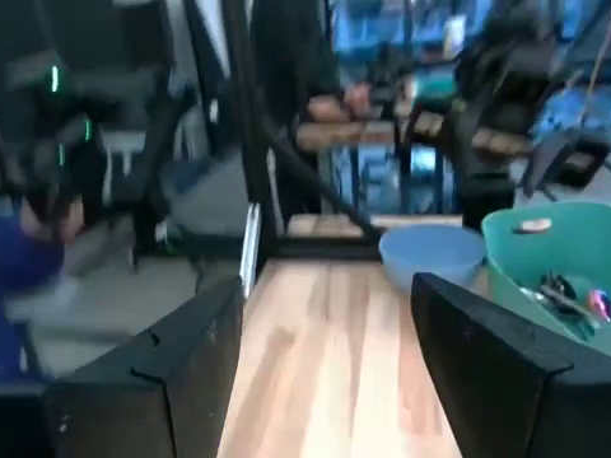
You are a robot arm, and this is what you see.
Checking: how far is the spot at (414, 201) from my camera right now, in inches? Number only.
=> 105.1
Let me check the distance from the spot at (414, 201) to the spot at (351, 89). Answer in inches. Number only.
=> 45.2
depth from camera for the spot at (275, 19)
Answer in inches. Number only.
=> 66.8
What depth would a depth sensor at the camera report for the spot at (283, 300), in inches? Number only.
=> 25.1
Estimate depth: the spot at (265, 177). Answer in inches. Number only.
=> 27.1
